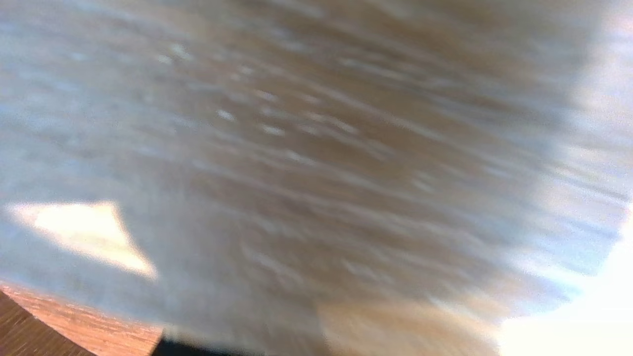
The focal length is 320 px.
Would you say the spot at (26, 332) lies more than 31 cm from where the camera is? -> nope
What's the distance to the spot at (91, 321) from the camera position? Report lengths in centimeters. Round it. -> 16 cm
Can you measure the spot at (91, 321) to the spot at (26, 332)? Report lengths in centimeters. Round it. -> 3 cm
